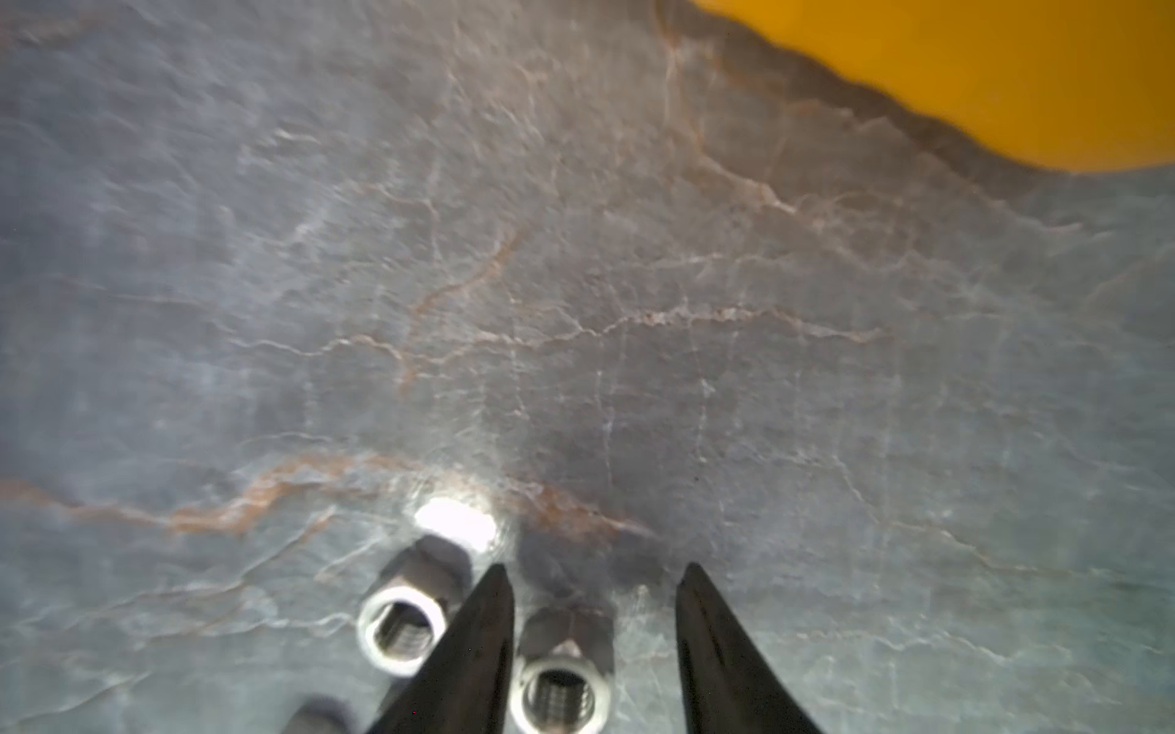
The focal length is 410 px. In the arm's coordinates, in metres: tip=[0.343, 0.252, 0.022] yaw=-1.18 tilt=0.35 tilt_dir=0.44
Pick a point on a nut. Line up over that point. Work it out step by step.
Nut: at (560, 692)
Where the gripper would land: (592, 573)
Error right in the image: about -0.008 m
Error up in the image: about -0.026 m
Image right, in the arm's axes = (cos(yaw), sin(yaw)) = (cos(-1.18), sin(-1.18)) = (0.381, -0.925)
Image up, in the arm's axes = (-sin(yaw), cos(yaw)) = (0.925, 0.381)
Move = error right * image right + error up * image up = -0.008 * (0.381, -0.925) + (-0.026) * (0.925, 0.381) = (-0.027, -0.003) m
Target = tip + move = (0.343, 0.252) + (-0.027, -0.003) = (0.316, 0.249) m
Length of the move = sqrt((-0.027)^2 + (-0.003)^2) = 0.027 m
Lined up before moving (within 0.02 m)? 0.027 >= 0.02, so no
